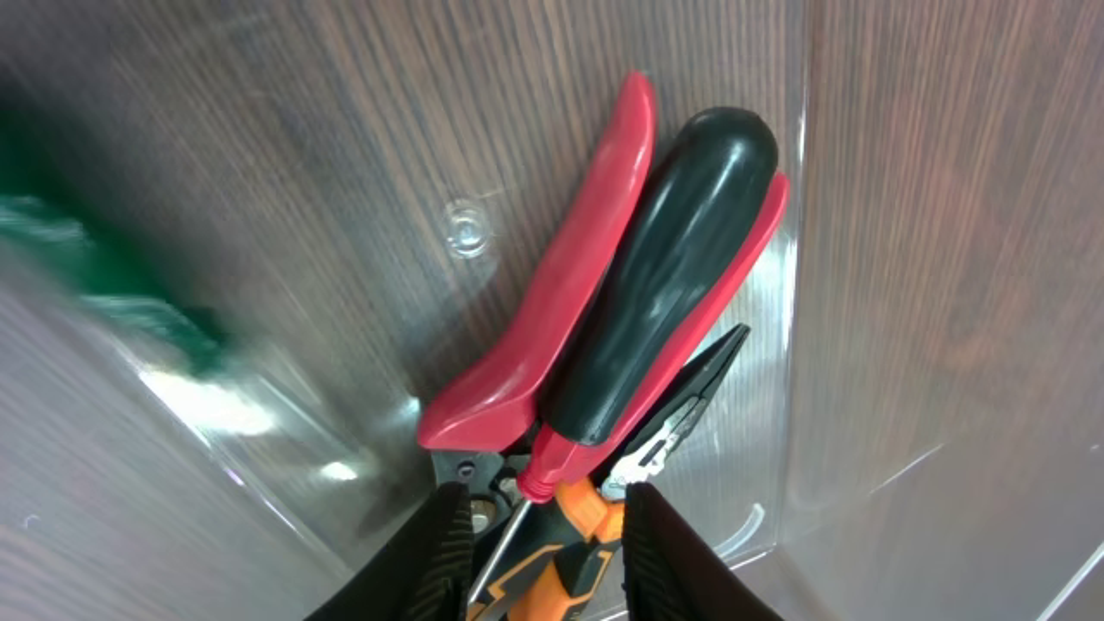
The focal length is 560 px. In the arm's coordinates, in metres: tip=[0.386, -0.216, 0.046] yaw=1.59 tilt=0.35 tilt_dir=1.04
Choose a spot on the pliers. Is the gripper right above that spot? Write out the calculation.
Pliers: at (530, 423)
Spot straight below the gripper: (503, 375)
Gap right in the picture: about 0.005 m
Gap up in the picture: about -0.015 m
Picture right, in the arm's axes = (cos(yaw), sin(yaw)) = (cos(1.59), sin(1.59)) = (-0.019, 1.000)
Picture up, in the arm's axes = (-sin(yaw), cos(yaw)) = (-1.000, -0.019)
Move = gap right * picture right + gap up * picture up = 0.005 * (-0.019, 1.000) + (-0.015) * (-1.000, -0.019) = (0.015, 0.005) m
Target = tip + move = (0.386, -0.216) + (0.015, 0.005) = (0.401, -0.211) m
Distance to move = sqrt(0.015^2 + 0.005^2) = 0.016 m
Lined up (within 0.02 m)? 0.016 < 0.02, so yes
